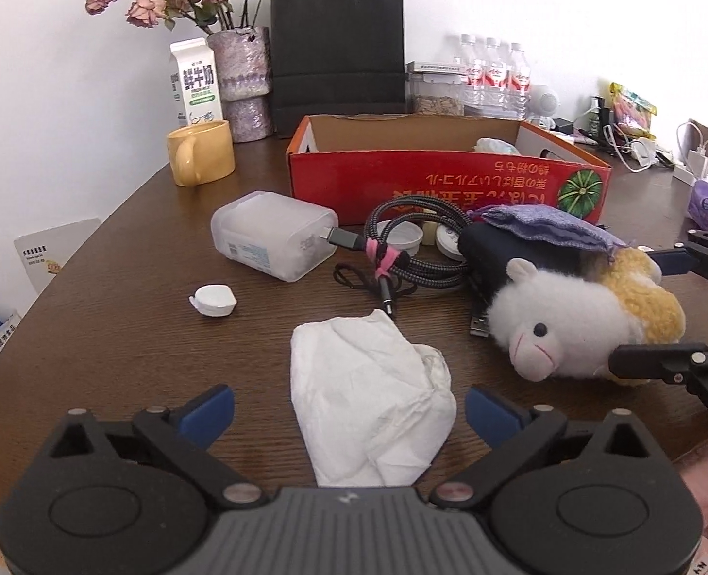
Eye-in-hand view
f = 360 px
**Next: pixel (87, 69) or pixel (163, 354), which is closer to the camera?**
pixel (163, 354)

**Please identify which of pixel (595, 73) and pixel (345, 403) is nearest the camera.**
pixel (345, 403)

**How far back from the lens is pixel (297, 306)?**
23.9 cm

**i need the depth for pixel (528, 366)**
15.4 cm

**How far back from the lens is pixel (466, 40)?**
63.2 cm

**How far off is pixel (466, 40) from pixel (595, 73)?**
40.5 cm

